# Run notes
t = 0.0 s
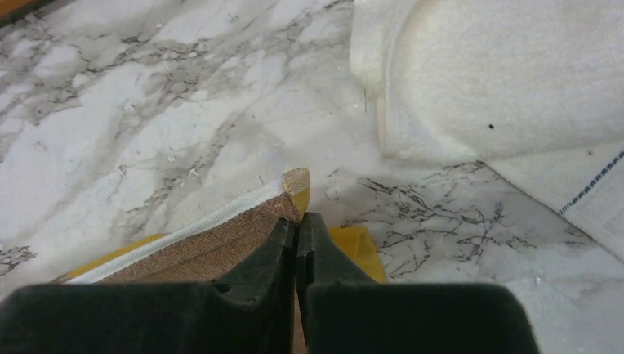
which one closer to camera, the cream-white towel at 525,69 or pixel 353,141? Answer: That's the cream-white towel at 525,69.
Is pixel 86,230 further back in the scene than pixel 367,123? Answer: yes
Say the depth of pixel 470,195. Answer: I'd estimate 19.0 cm.
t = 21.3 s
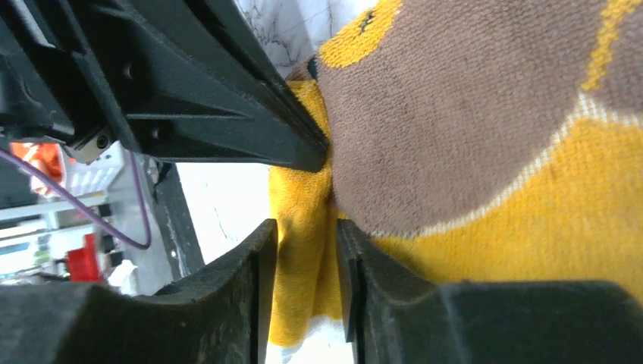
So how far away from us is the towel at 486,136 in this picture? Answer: Close to 9.2 cm.
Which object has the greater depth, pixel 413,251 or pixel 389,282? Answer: Pixel 413,251.
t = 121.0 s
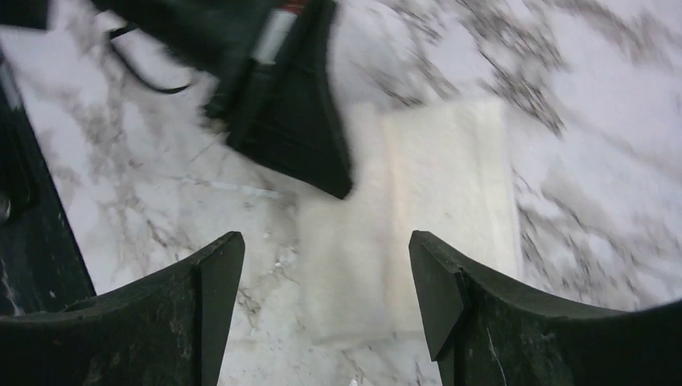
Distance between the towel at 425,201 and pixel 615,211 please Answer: 13.1 cm
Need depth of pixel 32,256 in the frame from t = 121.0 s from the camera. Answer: 30.4 cm.
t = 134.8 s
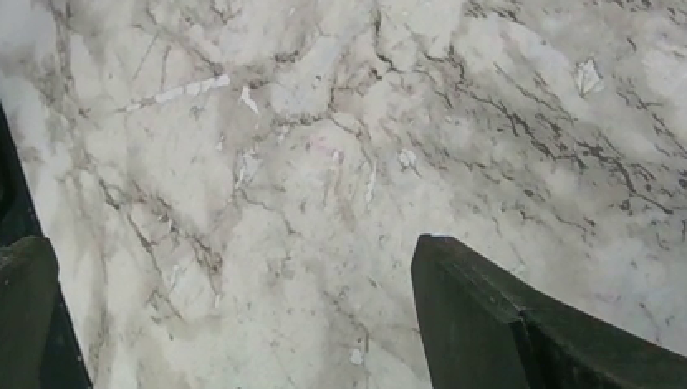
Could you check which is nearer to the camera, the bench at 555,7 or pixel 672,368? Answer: Pixel 672,368 is closer.
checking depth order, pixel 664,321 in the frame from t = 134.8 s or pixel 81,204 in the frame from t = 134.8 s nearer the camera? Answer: It looks like pixel 664,321 in the frame from t = 134.8 s is nearer.
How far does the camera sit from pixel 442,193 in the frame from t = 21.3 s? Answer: Pixel 442,193 in the frame from t = 21.3 s sits about 10.5 cm away.
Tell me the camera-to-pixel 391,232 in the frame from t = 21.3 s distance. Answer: Its depth is about 12.0 cm.
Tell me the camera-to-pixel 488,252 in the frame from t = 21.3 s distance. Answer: It's roughly 9.6 cm from the lens.
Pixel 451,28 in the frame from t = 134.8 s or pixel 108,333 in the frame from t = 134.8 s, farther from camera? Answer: Farther: pixel 108,333 in the frame from t = 134.8 s
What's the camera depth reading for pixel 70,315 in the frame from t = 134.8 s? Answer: It's roughly 40.1 cm from the lens.
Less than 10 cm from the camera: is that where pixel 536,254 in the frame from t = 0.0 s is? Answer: no
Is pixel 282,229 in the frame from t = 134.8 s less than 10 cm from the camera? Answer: no
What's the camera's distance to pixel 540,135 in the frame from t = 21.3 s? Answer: Pixel 540,135 in the frame from t = 21.3 s sits about 8.3 cm away.
